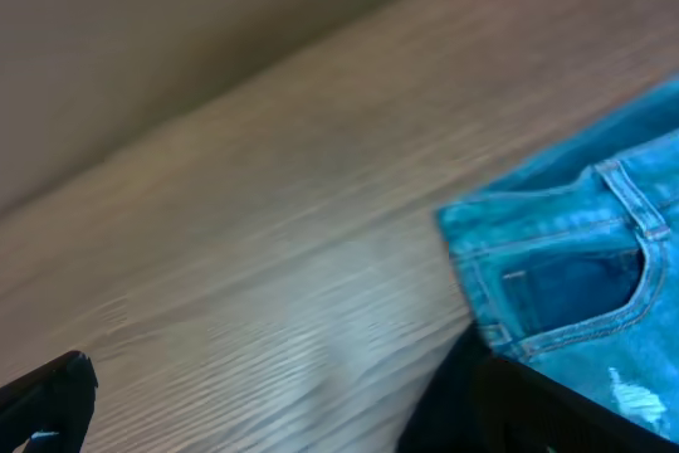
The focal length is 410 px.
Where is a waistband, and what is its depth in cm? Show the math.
Position in the image: (552, 200)
Opposite edges: (558, 144), (603, 224)
Apparent size = √((603 - 558)² + (224 - 144)²) = 92 px
True size ≈ 6.2 cm
Depth = focal length · true size / apparent size = 410 · 6.2 / 92 = 27.6 cm
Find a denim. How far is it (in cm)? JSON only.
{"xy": [568, 234], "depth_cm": 25.8}
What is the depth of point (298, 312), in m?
0.29
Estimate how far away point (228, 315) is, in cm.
30.4
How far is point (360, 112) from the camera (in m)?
0.33
